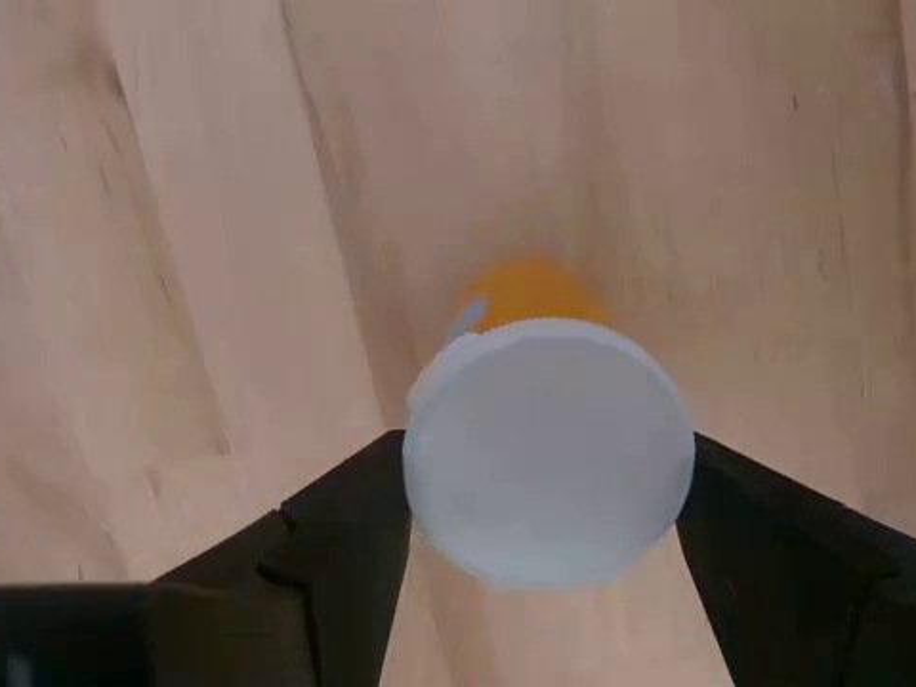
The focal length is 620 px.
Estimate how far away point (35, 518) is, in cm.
18.8
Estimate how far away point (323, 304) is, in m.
0.162
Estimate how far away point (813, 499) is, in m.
0.078
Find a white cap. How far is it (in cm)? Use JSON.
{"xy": [550, 453], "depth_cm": 9.3}
